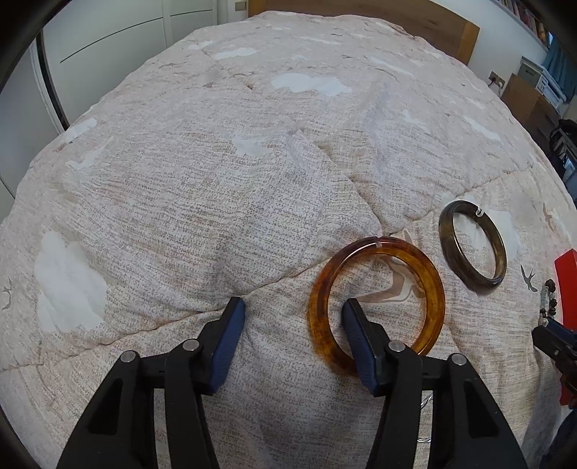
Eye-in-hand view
Q: Along the viewing direction, how far away is the spot at [304, 358] (centimeters)? Tell me briefly.
A: The estimated depth of the spot at [304, 358] from the camera is 9.1 cm.
Q: Along the viewing direction, how far away is the spot at [346, 428] (centimeters)? Tell me briefly.
A: The estimated depth of the spot at [346, 428] from the camera is 7.9 cm.
Q: Along the viewing direction, how far away is the spot at [146, 249] (centimeters)? Tell me briefly.
A: The estimated depth of the spot at [146, 249] from the camera is 10.3 cm.
Q: Along the viewing direction, how far away is the spot at [377, 101] (centimeters)? Tell me briefly.
A: The estimated depth of the spot at [377, 101] from the camera is 21.6 cm.
Q: Along the viewing direction, how far away is the spot at [221, 128] (centimeters)? Tell me briefly.
A: The estimated depth of the spot at [221, 128] from the camera is 15.8 cm.
